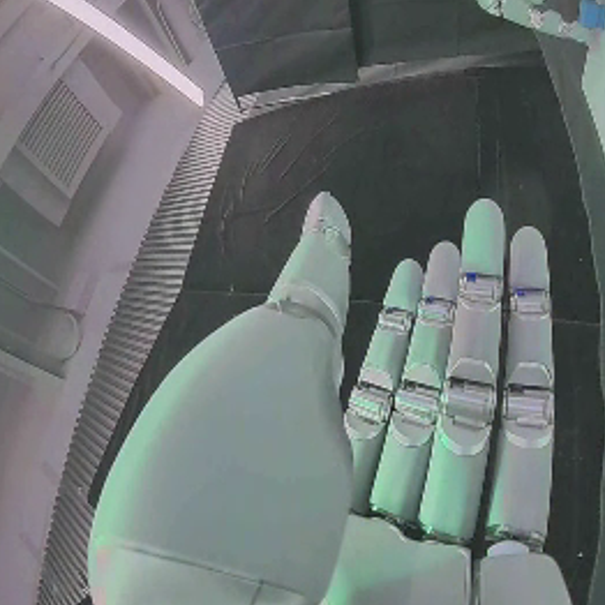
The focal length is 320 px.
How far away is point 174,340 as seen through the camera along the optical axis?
1087 mm

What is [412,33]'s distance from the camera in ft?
3.679

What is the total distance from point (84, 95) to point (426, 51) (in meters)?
2.216

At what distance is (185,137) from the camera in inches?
73.27

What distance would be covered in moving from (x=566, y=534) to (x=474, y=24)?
145.4cm

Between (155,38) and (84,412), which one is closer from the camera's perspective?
(84,412)

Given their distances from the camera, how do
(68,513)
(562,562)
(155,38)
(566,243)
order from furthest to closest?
(155,38)
(68,513)
(566,243)
(562,562)

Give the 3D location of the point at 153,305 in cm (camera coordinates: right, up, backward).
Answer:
(-64.3, -0.4, -126.5)

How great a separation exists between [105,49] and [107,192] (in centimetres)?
96.2

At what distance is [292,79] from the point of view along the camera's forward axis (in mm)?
1308

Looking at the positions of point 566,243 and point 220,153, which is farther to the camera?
point 220,153

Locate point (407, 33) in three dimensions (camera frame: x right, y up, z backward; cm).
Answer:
(44.2, 92.7, -112.6)

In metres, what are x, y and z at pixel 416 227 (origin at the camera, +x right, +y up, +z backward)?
(0.317, 0.171, -0.833)

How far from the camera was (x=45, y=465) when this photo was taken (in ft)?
3.789

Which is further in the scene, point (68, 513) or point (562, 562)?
point (68, 513)

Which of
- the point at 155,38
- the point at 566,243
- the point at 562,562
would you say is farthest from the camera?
the point at 155,38

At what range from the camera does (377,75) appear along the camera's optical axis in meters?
1.229

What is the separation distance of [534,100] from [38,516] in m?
2.493

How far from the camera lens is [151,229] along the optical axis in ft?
5.109

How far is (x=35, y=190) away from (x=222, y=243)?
4.967 ft

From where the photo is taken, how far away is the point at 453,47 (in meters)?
1.118

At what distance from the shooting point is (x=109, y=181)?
1932 millimetres

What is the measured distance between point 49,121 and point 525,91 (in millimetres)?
2593
